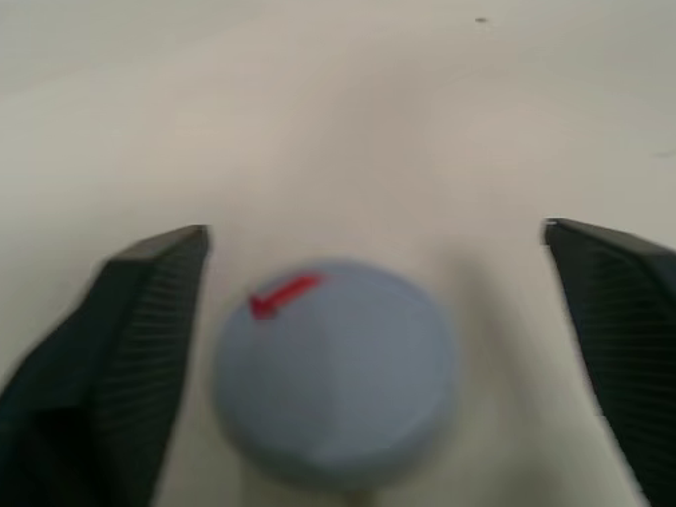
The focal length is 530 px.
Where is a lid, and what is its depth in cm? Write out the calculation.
Position in the image: (335, 371)
Edges: (213, 364), (455, 386)
Size in the image = sqrt((455 - 213)**2 + (386 - 364)**2) = 243 px
Physical size ~ 4.4 cm
Depth = focal length * physical size / size in the image = 530 * 4.4 / 243 = 9.6 cm
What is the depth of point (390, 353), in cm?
9.2
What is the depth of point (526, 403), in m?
0.10
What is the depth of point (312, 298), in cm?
10.2
